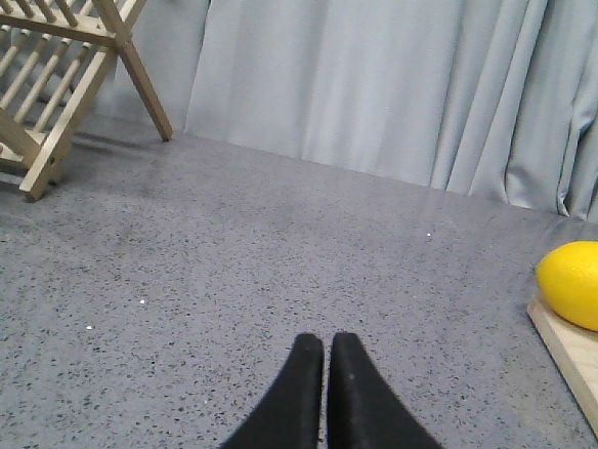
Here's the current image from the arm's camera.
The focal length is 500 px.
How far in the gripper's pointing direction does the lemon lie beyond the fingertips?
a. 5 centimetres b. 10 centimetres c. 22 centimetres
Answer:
c. 22 centimetres
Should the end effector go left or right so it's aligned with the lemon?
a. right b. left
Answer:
a. right
